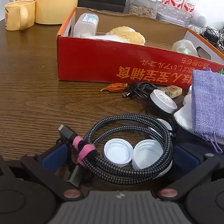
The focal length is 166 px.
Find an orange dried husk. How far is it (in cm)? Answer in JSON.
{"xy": [114, 87], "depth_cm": 23.6}
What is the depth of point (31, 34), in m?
0.356
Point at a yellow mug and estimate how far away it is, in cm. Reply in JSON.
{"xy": [19, 15], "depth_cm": 33.6}
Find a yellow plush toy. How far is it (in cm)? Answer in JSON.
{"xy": [127, 35], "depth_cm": 27.4}
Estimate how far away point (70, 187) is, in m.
0.064
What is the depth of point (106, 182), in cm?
13.9
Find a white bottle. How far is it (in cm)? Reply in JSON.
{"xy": [87, 24], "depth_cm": 27.5}
